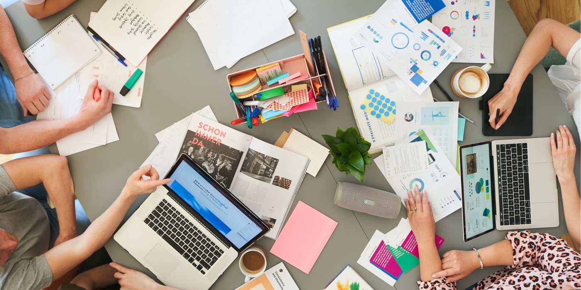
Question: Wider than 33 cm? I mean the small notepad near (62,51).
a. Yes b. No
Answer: b

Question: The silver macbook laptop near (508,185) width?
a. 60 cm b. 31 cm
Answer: b

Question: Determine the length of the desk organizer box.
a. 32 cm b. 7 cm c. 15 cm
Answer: a

